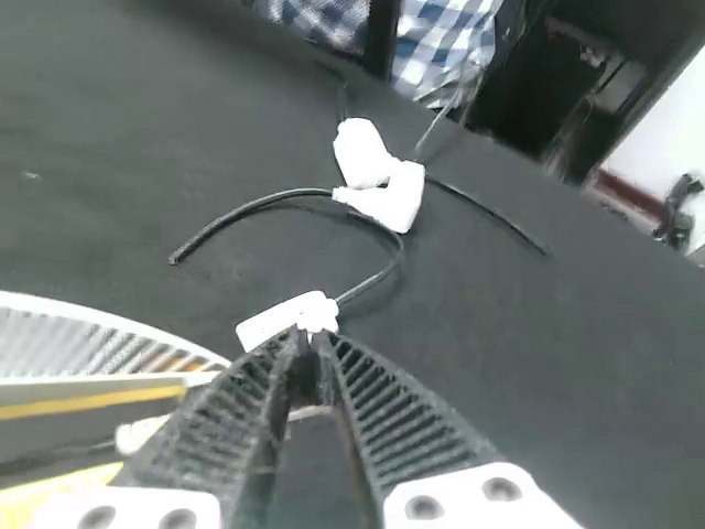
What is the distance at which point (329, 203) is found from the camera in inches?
13.77

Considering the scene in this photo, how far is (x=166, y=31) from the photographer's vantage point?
41.1cm

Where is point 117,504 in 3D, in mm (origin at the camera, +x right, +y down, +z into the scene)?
(-33, 35, 72)

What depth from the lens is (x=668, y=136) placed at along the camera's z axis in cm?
140.5

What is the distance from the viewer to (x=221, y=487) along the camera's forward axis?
79mm

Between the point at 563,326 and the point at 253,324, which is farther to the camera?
the point at 563,326

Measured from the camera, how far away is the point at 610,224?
41.5 centimetres

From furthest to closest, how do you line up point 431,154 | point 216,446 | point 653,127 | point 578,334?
point 653,127 > point 431,154 > point 578,334 > point 216,446

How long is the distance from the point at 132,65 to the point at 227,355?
0.245 m

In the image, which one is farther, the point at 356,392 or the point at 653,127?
the point at 653,127

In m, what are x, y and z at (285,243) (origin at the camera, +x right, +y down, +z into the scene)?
(-0.039, -0.009, 0.321)

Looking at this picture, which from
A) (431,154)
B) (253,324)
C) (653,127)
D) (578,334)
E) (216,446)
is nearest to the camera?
(216,446)

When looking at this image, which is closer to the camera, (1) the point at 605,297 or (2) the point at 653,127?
(1) the point at 605,297

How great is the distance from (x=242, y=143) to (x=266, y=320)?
144 millimetres

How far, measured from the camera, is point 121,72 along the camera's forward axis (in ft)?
1.219

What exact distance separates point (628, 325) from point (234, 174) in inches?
11.67

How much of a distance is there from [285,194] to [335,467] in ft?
0.578

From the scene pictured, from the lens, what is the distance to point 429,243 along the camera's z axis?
1.157ft

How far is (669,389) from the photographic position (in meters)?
0.334

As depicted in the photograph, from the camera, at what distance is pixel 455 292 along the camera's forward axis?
0.334m

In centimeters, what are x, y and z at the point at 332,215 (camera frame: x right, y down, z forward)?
(-1.0, -2.9, 34.4)

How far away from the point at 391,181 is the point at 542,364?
15.8cm

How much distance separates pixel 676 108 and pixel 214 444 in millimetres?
1642
